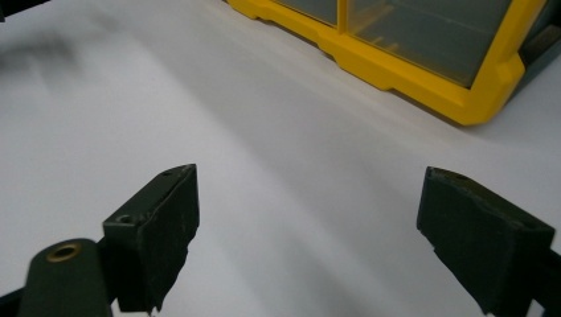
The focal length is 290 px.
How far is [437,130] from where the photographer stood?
20.3 cm

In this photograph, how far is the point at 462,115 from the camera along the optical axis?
0.616 ft

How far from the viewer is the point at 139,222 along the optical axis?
0.064 metres

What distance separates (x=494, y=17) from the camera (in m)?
0.151

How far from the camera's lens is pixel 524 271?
64 mm

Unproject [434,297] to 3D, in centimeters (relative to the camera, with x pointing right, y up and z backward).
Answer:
(7.8, -6.9, -14.3)

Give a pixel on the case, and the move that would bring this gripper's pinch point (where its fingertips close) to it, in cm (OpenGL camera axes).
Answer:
(425, 60), offset (9.4, 7.9, -8.9)

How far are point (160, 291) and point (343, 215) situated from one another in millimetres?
125

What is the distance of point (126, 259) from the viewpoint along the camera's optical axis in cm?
6.5

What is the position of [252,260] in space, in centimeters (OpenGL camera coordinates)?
(-1.6, -5.9, -16.8)

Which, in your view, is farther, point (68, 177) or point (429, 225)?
point (68, 177)

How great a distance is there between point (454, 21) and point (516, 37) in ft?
0.118

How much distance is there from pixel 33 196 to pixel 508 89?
0.337 metres

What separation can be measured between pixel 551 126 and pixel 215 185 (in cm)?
23.1

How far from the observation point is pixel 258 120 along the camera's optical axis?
9.27 inches

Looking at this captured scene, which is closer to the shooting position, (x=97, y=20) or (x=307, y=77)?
(x=307, y=77)

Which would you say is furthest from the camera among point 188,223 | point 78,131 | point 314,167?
point 78,131

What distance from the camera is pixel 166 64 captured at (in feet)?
1.012
